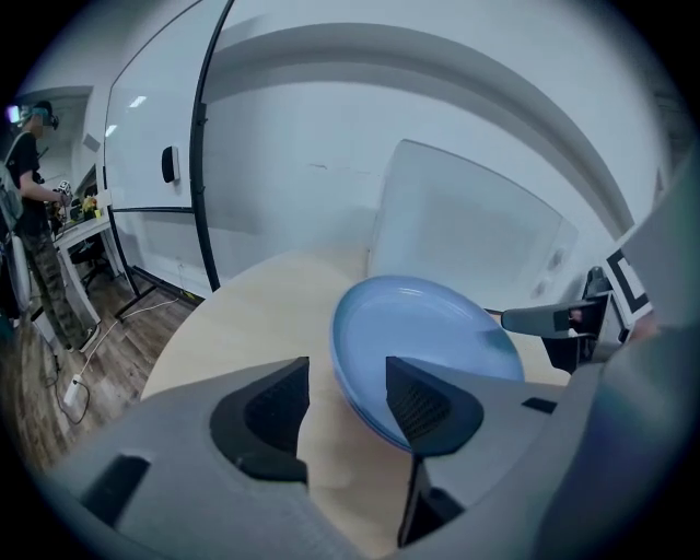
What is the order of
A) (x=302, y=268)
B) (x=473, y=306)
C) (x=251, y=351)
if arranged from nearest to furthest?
1. (x=251, y=351)
2. (x=473, y=306)
3. (x=302, y=268)

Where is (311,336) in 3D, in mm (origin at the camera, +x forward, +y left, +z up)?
(205, 50, -76)

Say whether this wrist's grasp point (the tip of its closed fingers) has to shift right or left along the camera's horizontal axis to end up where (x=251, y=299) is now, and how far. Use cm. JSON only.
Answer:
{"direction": "left", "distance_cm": 16.5}

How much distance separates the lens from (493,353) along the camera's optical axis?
0.497 ft

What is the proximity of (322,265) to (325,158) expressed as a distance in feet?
1.473

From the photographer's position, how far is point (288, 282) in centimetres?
29.4

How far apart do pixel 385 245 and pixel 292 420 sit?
0.802 feet

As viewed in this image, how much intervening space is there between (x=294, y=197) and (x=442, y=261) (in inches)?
23.90

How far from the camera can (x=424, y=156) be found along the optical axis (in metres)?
0.185

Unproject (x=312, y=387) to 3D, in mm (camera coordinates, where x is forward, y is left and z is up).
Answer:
(149, 38, -113)

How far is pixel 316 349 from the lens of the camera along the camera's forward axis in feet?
0.621

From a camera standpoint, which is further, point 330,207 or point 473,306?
point 330,207

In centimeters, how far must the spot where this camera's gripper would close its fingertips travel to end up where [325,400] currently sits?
8.1

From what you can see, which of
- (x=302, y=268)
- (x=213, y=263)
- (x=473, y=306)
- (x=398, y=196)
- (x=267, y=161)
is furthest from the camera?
(x=267, y=161)

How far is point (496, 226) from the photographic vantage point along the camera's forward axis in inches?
8.42

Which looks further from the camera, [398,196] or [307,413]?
[398,196]

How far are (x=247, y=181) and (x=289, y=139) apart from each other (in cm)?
25.8

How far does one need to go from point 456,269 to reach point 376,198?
1.450 ft

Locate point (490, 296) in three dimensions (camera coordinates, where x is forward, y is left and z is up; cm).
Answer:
(27.6, -28.7, -3.9)

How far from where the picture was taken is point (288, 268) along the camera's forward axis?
33.7 cm

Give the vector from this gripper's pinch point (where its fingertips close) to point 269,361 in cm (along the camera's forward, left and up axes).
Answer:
(5.3, 9.8, -4.0)

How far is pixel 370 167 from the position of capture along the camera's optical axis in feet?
1.755

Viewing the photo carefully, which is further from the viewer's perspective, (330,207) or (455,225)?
(330,207)

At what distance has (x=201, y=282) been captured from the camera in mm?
949

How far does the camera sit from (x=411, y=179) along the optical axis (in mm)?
204

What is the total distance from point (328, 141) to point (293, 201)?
272 mm

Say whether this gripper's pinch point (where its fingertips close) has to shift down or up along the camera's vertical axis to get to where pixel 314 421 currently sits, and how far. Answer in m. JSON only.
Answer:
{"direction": "down", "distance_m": 0.078}
